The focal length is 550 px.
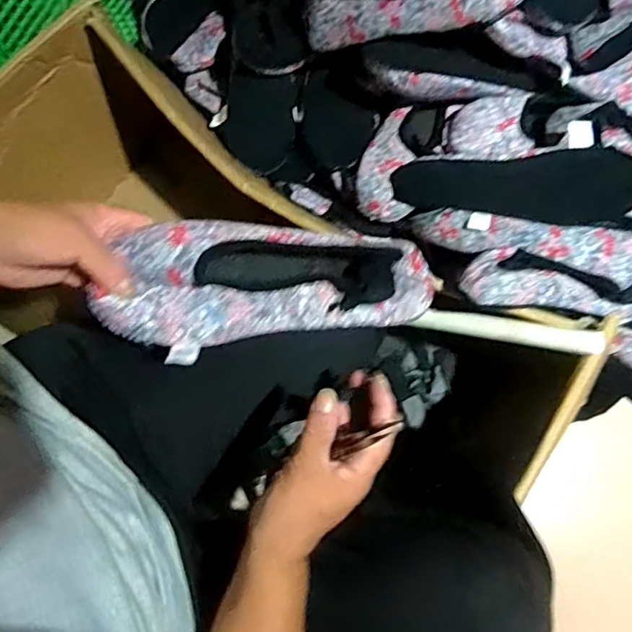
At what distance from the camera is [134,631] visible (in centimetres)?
34.6

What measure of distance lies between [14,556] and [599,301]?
56.6 centimetres

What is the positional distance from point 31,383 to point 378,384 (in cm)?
29.0

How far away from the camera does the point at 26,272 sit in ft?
1.299

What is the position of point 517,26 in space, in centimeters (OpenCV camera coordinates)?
(22.0, -31.5, 59.4)

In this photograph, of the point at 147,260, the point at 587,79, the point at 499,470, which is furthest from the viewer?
the point at 587,79

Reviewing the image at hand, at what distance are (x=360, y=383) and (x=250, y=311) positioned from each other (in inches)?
4.15

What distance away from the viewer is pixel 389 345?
0.794m

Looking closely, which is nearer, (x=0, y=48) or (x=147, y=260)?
(x=147, y=260)

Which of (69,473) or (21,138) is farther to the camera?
(21,138)

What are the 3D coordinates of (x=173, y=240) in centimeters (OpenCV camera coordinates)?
(-10.4, -5.6, 40.1)

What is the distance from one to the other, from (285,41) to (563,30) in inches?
12.79

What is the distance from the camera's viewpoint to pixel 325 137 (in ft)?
2.341

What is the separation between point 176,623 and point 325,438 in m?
0.176

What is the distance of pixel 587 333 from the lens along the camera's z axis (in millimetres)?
569

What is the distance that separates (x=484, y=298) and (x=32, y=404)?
428mm

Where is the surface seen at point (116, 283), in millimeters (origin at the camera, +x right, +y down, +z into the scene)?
(-143, -23, 394)

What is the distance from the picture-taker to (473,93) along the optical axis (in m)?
0.626

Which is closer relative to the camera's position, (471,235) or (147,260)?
(147,260)

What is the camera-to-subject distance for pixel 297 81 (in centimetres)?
71.0

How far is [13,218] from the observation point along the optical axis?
0.370 metres

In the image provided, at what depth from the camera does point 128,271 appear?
1.314ft

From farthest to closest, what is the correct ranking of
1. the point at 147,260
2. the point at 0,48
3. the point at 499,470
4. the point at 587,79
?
the point at 0,48 → the point at 587,79 → the point at 499,470 → the point at 147,260
